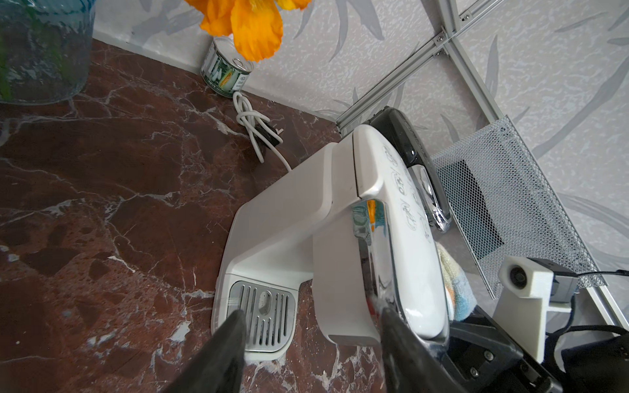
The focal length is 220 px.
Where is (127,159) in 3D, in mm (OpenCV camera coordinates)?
(-225, -41, 267)

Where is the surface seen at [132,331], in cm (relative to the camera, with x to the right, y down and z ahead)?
(-17.4, 12.3, 21.2)

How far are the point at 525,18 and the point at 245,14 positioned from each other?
74.7 centimetres

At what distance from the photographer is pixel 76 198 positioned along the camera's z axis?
0.220 metres

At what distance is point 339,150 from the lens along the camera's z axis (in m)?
0.221

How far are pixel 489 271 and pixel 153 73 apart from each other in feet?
2.533

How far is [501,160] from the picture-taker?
0.523 metres

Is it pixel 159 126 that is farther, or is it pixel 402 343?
pixel 159 126

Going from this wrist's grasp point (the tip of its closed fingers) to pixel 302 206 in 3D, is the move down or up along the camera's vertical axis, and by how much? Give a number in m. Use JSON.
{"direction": "up", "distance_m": 0.041}

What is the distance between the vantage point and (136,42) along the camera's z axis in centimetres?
35.0

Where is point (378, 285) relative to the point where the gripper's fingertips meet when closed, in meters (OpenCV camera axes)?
(0.044, 0.005, 0.051)

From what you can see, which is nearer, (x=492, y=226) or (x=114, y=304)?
(x=114, y=304)

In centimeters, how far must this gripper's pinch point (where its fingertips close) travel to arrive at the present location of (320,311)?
8.9

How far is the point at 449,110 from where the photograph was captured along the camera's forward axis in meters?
0.630

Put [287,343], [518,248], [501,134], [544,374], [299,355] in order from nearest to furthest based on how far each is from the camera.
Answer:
[544,374], [287,343], [299,355], [501,134], [518,248]

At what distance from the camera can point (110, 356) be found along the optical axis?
197 millimetres

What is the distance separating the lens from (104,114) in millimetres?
268

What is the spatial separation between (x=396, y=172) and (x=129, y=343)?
29.4 cm

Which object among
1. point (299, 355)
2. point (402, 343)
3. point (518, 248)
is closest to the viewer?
point (402, 343)

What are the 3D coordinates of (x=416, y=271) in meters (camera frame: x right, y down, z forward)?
(0.075, 0.051, 0.159)

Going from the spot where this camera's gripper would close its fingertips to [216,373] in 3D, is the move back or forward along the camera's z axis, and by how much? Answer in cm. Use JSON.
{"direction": "back", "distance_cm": 2.8}

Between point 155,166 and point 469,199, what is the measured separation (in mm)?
644

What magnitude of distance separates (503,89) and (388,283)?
0.672 m

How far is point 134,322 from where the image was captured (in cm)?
21.6

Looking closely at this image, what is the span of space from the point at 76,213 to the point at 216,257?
14.5cm

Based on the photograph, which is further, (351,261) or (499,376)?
(499,376)

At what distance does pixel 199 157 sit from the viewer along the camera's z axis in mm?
336
